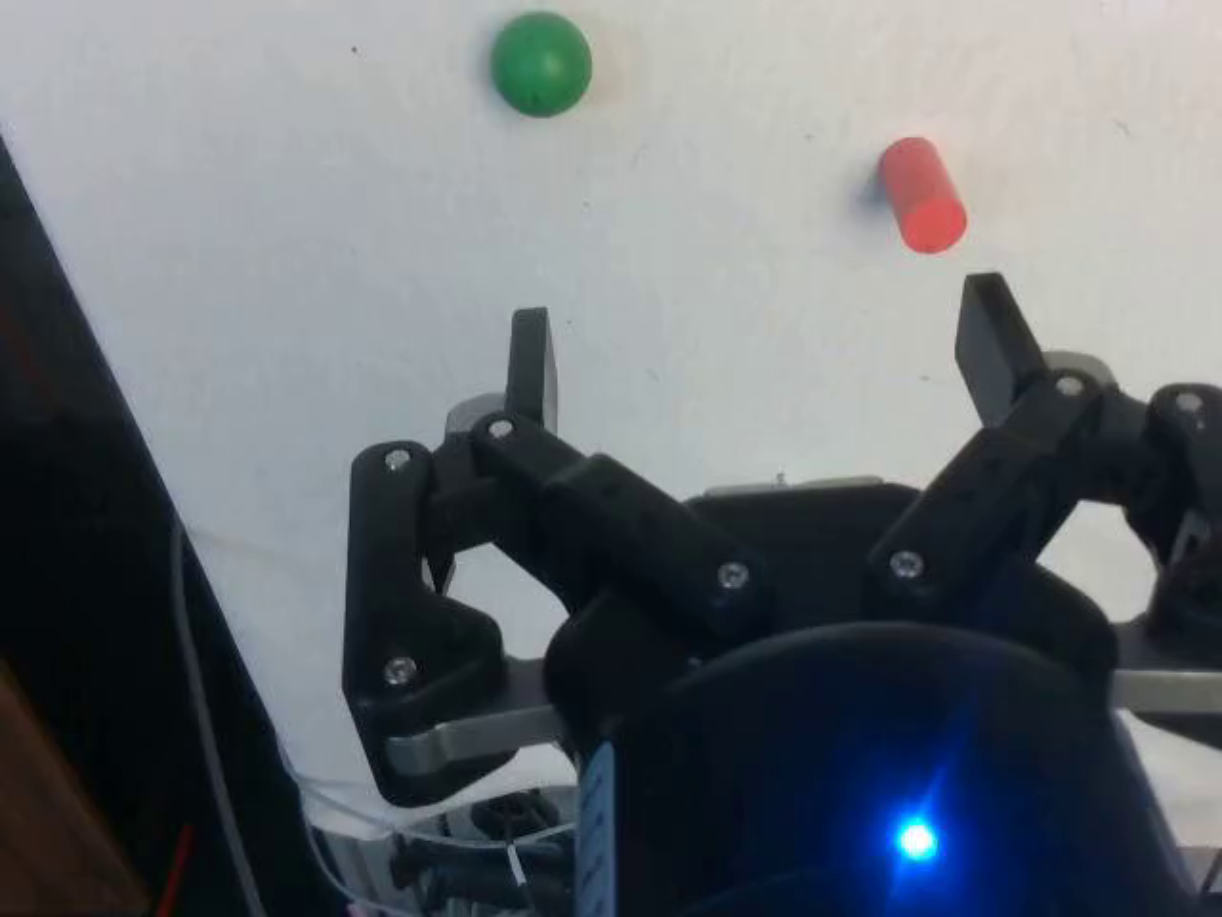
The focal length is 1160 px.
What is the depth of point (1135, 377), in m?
0.648
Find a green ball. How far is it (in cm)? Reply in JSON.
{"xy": [541, 52], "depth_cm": 49.0}
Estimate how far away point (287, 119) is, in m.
0.550
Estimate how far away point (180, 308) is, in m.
0.624
